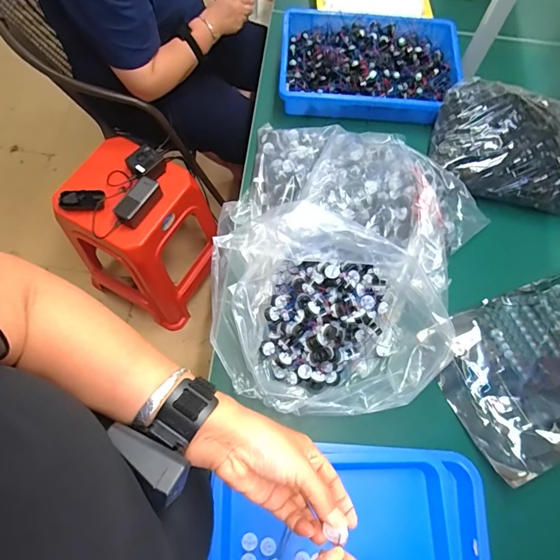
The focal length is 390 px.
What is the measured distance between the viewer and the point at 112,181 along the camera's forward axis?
1082 mm

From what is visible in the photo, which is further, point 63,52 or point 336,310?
point 63,52

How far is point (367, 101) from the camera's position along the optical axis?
0.793 m

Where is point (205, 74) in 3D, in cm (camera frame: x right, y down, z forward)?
(-20.1, -54.7, 108.1)

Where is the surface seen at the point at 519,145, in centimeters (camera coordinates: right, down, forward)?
(42.1, -23.2, 69.5)

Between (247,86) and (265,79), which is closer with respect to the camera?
(265,79)

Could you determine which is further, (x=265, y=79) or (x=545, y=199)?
(x=265, y=79)

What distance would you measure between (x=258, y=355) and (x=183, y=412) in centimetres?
30.0

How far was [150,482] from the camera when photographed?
10.35 inches

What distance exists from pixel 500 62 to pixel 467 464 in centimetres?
97.6

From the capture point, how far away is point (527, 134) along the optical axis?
69.9 cm

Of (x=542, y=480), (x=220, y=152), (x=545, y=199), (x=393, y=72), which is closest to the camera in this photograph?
(x=542, y=480)

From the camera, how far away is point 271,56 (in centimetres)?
90.7

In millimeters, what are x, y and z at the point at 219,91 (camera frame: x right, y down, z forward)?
(-173, -529, 1136)

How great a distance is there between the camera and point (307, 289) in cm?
58.1

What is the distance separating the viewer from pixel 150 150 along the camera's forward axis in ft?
3.528

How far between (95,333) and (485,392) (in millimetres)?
576

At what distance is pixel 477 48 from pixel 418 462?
81.6 cm

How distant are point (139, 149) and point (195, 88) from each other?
0.749 ft

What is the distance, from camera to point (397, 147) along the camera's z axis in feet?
2.302

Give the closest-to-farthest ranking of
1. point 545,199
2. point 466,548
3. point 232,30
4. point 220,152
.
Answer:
point 466,548, point 545,199, point 232,30, point 220,152

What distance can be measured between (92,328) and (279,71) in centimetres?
71.9

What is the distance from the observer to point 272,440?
1.021 feet
